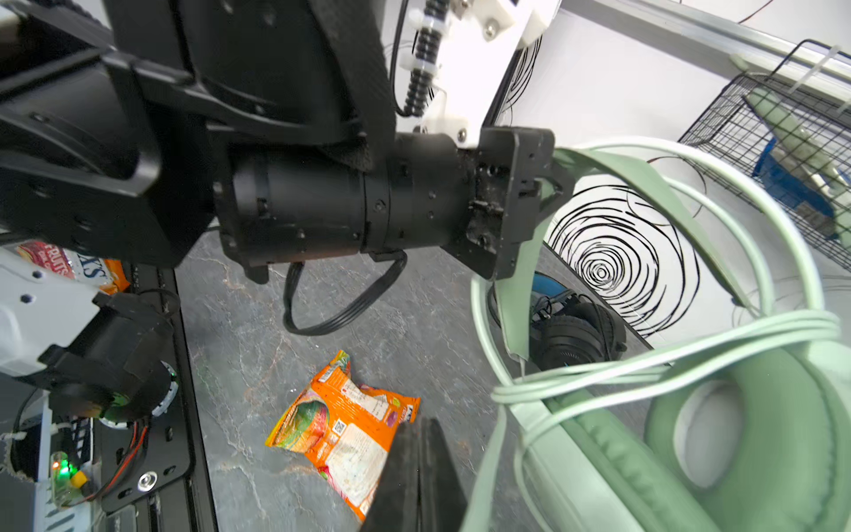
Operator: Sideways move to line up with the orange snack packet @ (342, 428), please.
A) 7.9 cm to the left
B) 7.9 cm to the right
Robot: A) 7.9 cm to the left
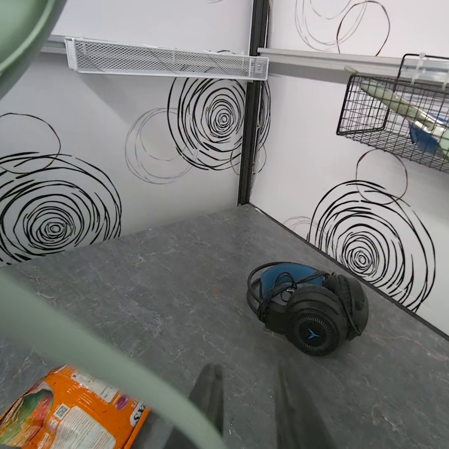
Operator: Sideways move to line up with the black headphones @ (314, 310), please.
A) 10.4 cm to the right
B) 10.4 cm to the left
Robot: A) 10.4 cm to the right
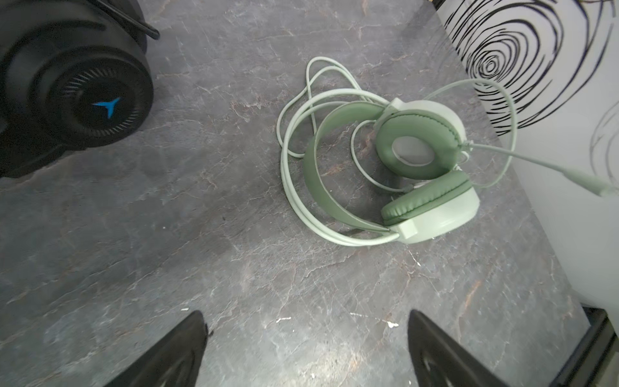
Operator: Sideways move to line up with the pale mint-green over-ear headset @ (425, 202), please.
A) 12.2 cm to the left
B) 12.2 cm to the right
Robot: B) 12.2 cm to the right
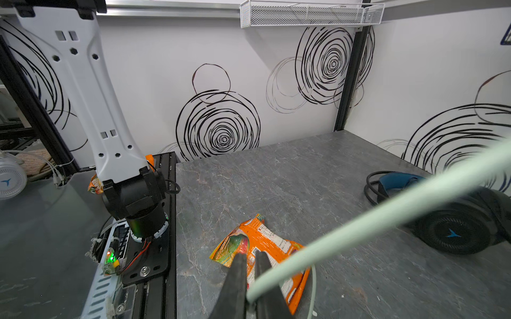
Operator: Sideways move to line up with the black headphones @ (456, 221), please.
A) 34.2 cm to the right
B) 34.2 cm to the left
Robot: A) 34.2 cm to the right
